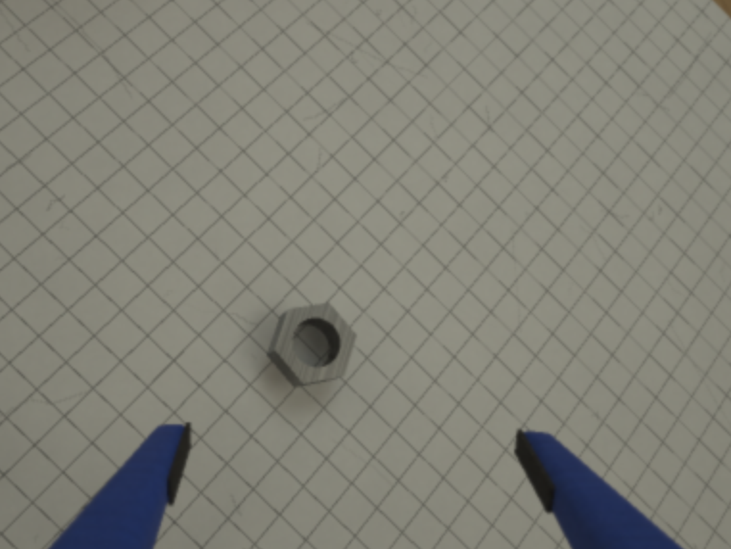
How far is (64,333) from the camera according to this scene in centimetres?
17.1

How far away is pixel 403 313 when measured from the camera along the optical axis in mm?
203

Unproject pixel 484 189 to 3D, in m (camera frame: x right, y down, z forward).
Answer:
(0.036, -0.026, 0.222)

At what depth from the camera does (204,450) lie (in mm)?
176

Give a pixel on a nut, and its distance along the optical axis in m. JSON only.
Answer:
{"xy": [332, 334], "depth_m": 0.188}

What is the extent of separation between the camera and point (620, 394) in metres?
0.22

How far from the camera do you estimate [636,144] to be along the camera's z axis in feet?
0.81

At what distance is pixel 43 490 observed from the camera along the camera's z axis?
0.16 metres

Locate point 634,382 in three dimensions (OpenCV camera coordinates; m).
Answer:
(0.080, 0.033, 0.223)

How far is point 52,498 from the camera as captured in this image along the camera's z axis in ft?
0.53

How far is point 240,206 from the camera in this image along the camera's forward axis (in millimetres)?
195
